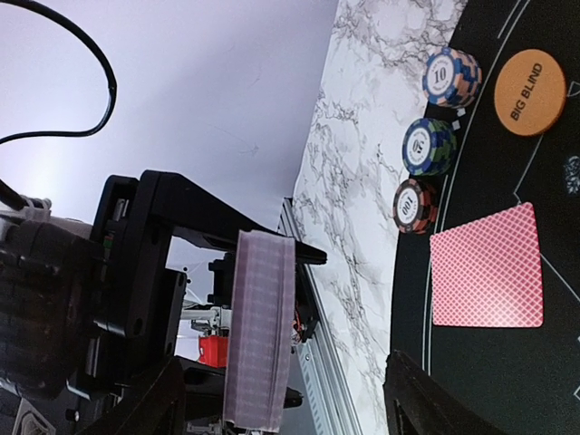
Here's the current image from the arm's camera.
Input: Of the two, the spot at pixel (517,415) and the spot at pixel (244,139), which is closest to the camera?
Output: the spot at pixel (517,415)
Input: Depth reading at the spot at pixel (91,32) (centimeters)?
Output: 42.3 cm
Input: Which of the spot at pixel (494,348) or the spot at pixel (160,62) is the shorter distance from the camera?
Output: the spot at pixel (494,348)
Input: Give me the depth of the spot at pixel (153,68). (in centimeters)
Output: 48.8 cm
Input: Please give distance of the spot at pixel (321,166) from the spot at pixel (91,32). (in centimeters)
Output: 47.7 cm
